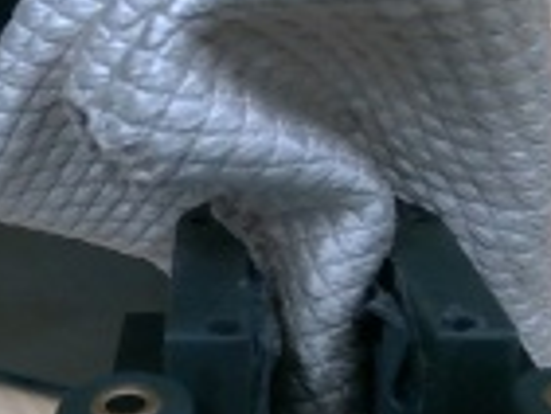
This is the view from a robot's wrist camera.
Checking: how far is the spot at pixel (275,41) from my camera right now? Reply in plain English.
It's 8.0 cm away.
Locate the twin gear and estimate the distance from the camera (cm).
I don't see the twin gear anywhere in the frame.
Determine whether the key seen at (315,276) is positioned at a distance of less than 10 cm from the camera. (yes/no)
This image doesn't seem to have a key in it.
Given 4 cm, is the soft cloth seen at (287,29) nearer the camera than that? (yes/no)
No.
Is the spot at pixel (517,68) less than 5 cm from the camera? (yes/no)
No.
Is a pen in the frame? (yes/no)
No.
